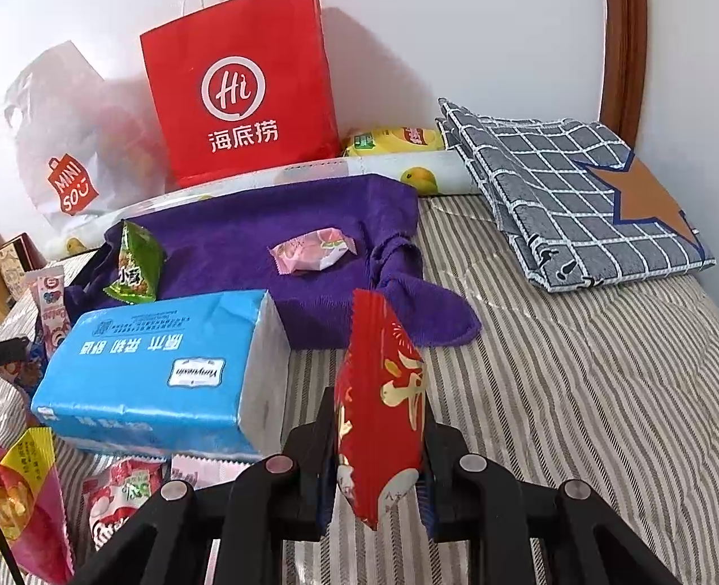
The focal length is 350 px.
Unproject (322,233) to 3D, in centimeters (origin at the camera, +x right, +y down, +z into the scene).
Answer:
(-2.9, -4.7, 27.3)

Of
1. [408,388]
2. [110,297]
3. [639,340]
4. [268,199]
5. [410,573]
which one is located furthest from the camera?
[268,199]

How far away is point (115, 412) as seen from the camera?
0.414ft

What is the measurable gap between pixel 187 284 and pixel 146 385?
175 millimetres

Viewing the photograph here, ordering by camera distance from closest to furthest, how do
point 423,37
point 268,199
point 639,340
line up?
point 639,340, point 268,199, point 423,37

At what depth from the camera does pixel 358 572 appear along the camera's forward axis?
4.52 inches

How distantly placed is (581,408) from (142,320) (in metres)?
0.257

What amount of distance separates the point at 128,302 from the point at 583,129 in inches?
22.78

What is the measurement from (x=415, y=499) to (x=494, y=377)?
87 mm

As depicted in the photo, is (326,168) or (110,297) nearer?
(110,297)

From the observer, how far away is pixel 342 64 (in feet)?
1.383

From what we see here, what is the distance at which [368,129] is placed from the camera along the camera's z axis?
471 millimetres

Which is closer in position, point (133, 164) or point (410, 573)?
point (410, 573)

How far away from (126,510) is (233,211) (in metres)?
0.318

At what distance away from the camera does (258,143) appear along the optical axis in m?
0.389

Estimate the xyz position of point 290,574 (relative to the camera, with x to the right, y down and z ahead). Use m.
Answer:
(-0.032, 0.124, 0.115)

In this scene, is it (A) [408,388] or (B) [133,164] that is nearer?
(A) [408,388]

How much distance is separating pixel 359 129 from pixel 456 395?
0.430m

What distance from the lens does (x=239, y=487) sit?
0.216 ft

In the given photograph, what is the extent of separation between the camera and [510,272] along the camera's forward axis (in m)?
0.266

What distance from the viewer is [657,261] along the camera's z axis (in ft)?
0.735

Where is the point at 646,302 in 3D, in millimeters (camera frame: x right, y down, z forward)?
(240, 5, 218)

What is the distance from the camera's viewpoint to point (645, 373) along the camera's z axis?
170 millimetres
